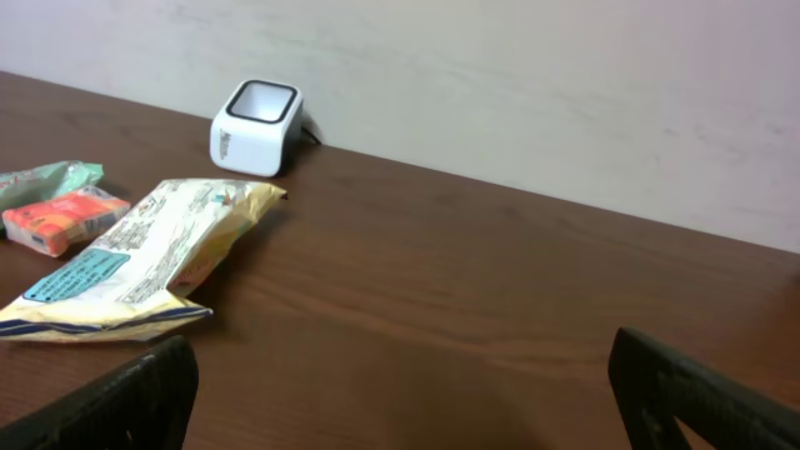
Which side edge of the image is the small orange packet located at (x=51, y=224) not close to, left or right?
Right.
If the robot's leftward approach in the camera view was meant to end in line with the small orange packet located at (x=51, y=224), which error did it make, overshot or stopped short?
Stopped short.
